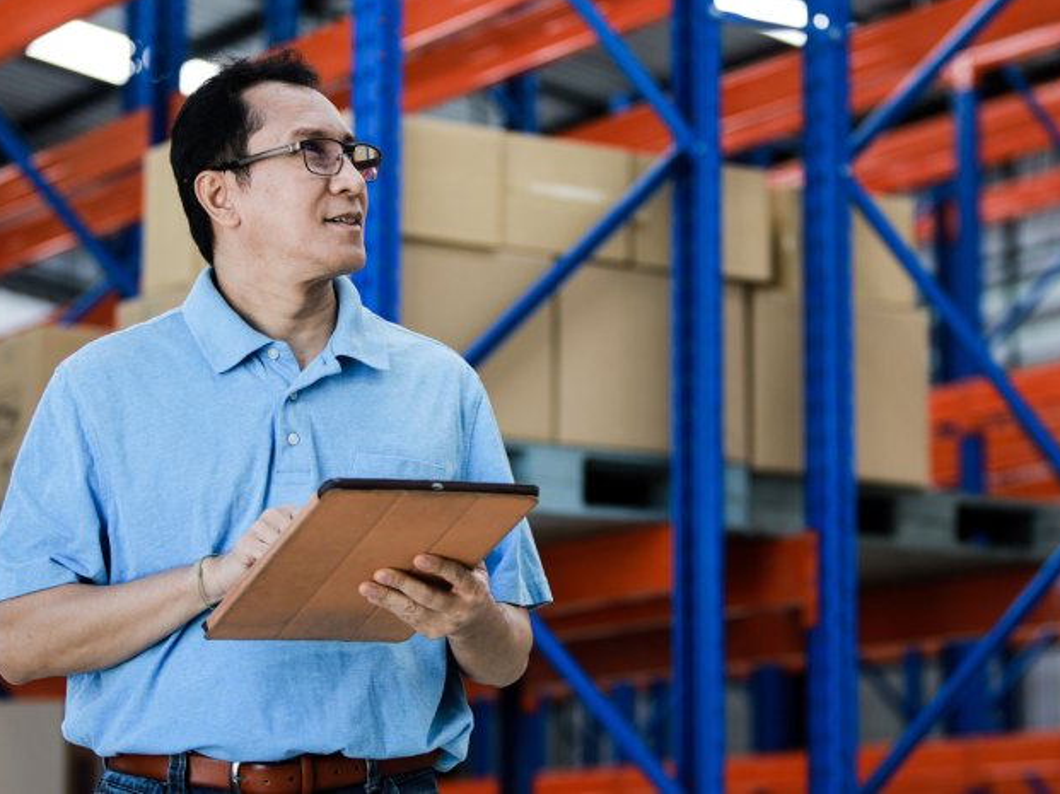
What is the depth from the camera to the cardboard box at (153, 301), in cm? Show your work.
Opposite edges: (115, 319), (190, 288)
Physical span across the line of sight ≈ 25.4 cm
Apparent span = √((190 − 115)² + (319 − 288)²) = 81 px
Focal length ≈ 2150 px
Distance = focal length × physical span ÷ apparent span = 2150 × 25.4 ÷ 81 = 674.2 cm
